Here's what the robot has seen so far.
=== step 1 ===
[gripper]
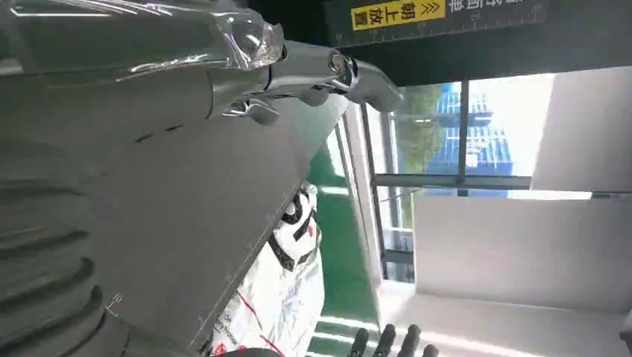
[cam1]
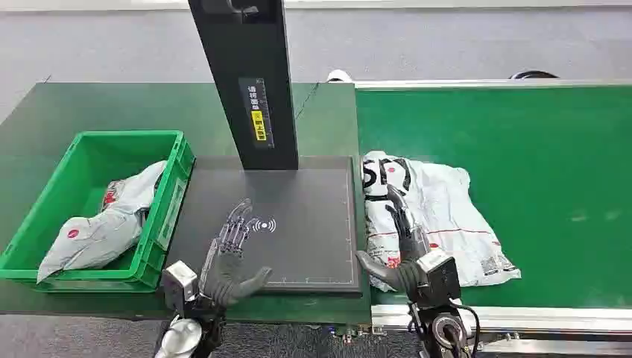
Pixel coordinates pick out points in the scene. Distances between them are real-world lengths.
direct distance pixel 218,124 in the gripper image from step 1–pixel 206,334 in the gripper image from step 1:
21 cm
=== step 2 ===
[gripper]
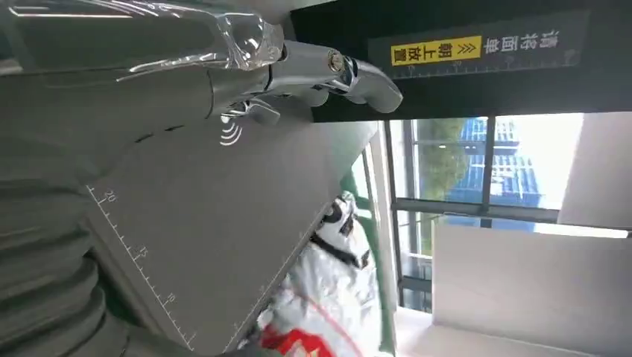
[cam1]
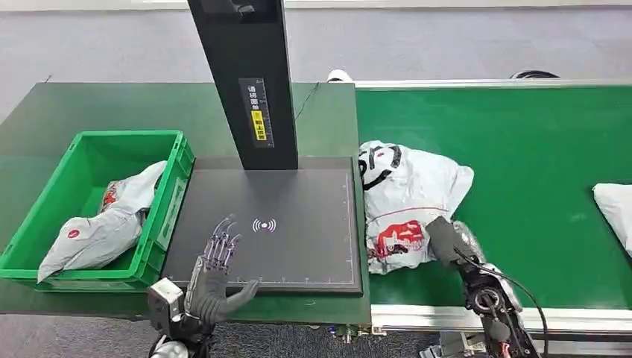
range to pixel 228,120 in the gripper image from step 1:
35 cm
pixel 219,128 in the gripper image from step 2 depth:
30 cm
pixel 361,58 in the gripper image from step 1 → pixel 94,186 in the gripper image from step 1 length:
27 cm
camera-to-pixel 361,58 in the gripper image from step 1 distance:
34 cm
